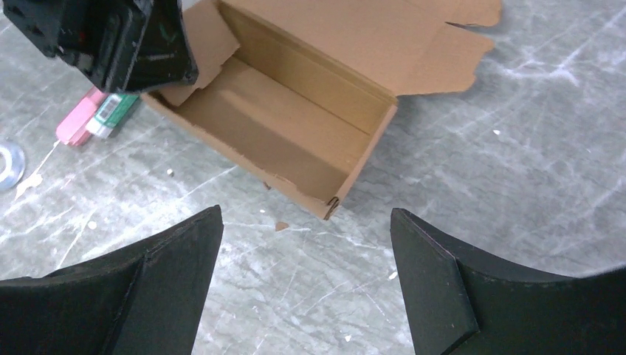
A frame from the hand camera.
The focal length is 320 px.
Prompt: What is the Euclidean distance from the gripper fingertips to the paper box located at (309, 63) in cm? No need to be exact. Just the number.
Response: 16

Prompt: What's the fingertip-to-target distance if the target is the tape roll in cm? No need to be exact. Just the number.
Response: 35

